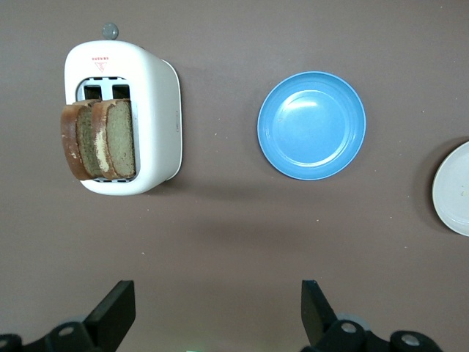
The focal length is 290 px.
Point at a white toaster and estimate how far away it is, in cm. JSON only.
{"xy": [149, 117], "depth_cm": 40.6}
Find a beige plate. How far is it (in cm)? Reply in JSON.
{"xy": [454, 190], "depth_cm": 54.5}
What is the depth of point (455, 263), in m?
0.58
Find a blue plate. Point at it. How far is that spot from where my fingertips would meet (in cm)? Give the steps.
Where the fingertips would meet: at (218, 286), depth: about 16.4 cm
Blue plate: at (311, 125), depth: about 53.9 cm
Ahead = object depth - fingertip depth = 53.9 - 16.4 = 37.5 cm
Right of the fingertips: about 15.3 cm
Down from the fingertips: about -16.5 cm
Total distance = sqrt(ahead^2 + right^2 + down^2) = sqrt(37.5^2 + 15.3^2 + (-16.5)^2) = 43.7 cm
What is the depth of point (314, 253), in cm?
59.8
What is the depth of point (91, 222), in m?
0.61
